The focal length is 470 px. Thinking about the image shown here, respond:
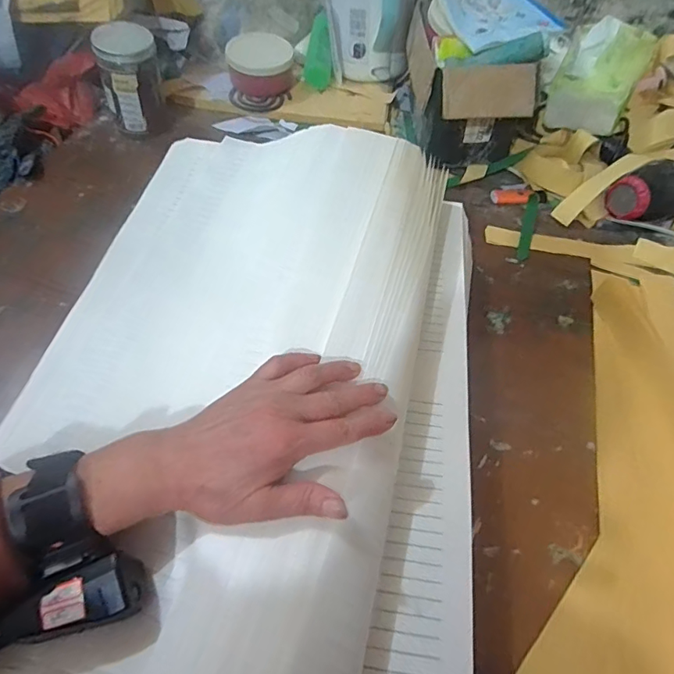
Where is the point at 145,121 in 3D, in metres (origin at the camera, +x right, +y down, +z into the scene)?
(-0.300, -0.338, 0.726)

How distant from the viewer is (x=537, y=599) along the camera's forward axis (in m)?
0.405

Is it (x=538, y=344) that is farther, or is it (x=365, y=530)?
(x=538, y=344)

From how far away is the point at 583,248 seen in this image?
683 mm

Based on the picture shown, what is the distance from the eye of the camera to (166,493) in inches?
11.19

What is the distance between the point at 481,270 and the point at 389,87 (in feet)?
1.507

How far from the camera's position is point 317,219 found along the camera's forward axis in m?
0.467

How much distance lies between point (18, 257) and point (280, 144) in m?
0.357

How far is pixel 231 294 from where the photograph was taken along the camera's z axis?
1.443ft

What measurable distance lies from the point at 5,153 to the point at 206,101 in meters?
0.322

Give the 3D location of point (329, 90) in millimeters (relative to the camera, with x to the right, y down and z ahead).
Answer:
(-13, -454, 854)

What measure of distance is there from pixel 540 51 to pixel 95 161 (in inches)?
25.59

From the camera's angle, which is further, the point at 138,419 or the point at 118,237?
the point at 118,237

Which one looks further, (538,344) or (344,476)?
(538,344)

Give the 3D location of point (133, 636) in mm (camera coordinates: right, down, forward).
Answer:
(-117, 172, 280)

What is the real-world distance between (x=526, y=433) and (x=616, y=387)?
0.130 m

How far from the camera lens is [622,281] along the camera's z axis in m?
0.582

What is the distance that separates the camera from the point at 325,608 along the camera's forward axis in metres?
0.279

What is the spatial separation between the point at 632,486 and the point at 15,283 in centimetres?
70.7

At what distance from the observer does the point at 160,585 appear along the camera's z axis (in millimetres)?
292

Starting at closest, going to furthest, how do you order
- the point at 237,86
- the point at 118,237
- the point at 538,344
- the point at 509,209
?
1. the point at 118,237
2. the point at 538,344
3. the point at 509,209
4. the point at 237,86

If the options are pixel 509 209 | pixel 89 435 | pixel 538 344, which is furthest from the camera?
pixel 509 209

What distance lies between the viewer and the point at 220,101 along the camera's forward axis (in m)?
0.813
